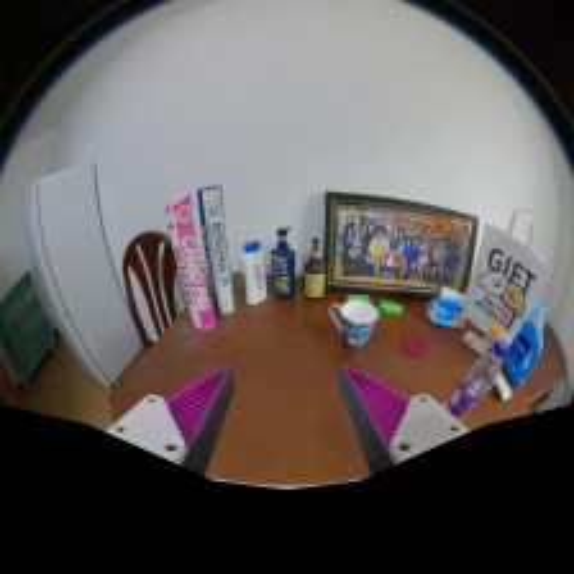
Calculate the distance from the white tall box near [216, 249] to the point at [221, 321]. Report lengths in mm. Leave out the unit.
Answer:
221
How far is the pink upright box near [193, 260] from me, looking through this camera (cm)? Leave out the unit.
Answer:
51.8
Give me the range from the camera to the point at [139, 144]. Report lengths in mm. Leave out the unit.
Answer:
674
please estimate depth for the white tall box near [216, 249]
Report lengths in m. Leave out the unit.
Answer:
0.578
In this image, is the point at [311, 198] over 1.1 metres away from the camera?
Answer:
No
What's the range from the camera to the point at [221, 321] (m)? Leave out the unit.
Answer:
0.657
